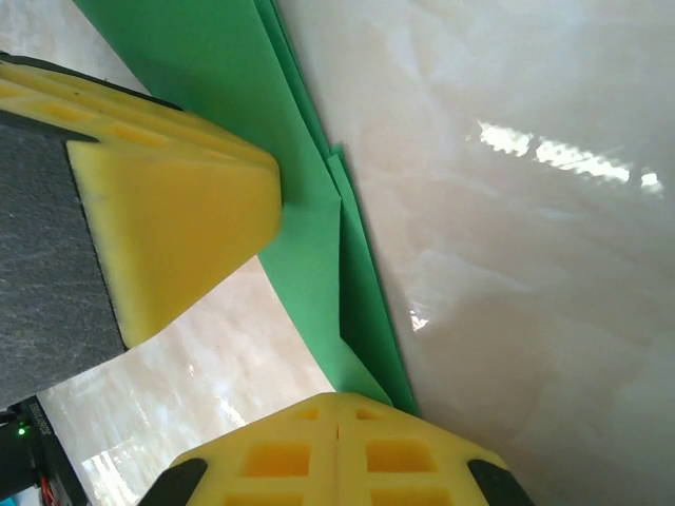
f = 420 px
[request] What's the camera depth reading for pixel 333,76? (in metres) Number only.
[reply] 0.084
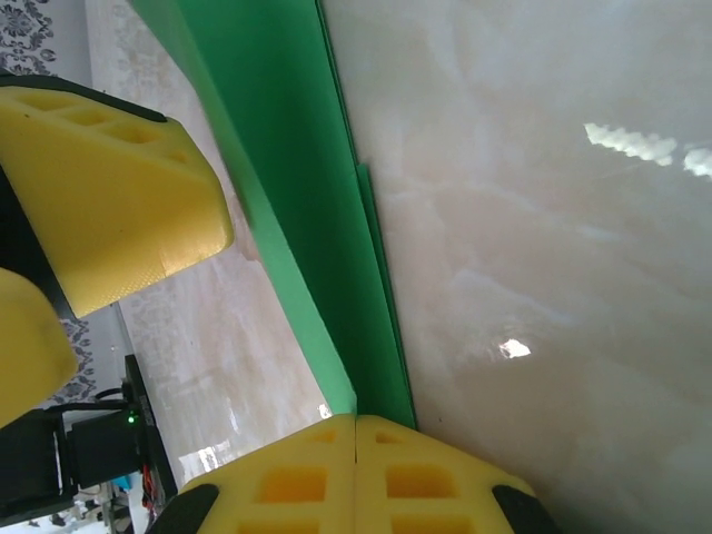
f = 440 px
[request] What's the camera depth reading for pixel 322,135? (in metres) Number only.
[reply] 0.095
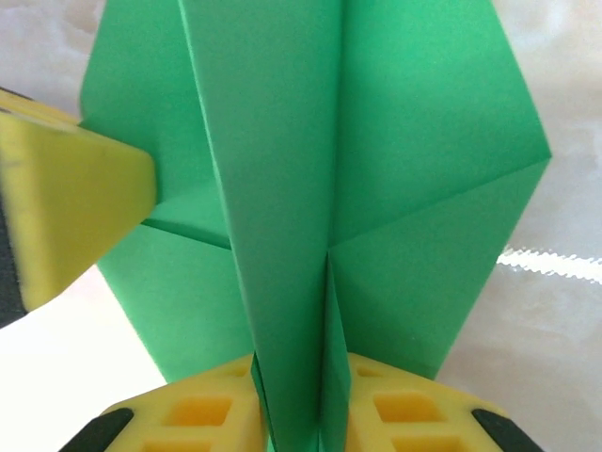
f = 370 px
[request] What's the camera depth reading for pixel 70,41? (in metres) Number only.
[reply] 0.119
